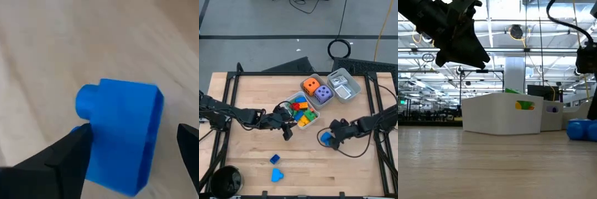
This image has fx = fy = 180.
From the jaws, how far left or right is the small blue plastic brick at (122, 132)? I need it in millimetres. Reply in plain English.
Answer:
Best guess: 8 millimeters to the left.
